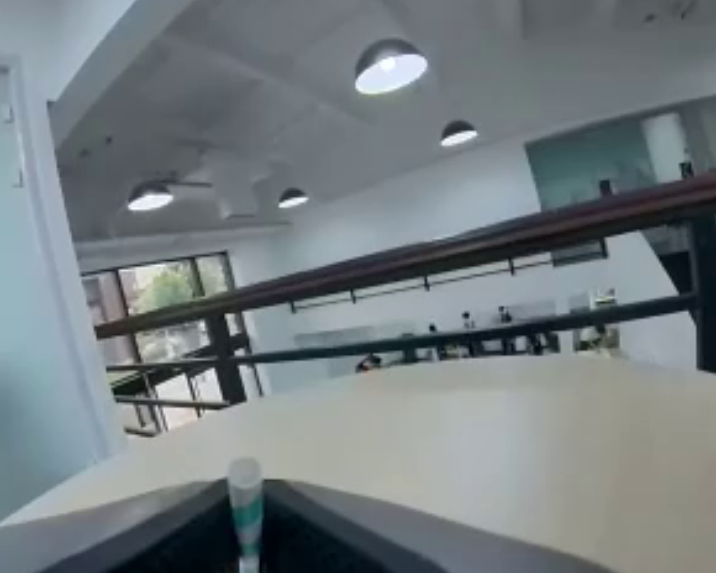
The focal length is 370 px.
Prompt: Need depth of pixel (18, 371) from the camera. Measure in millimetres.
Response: 1118 millimetres

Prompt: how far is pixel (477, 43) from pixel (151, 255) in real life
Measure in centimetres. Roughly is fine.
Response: 600 centimetres

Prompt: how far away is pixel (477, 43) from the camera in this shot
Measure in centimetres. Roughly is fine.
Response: 510 centimetres

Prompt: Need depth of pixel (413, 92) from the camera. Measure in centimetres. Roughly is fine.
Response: 616 centimetres

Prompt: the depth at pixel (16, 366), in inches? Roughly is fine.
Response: 44 inches

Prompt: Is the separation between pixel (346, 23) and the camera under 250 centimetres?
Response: no

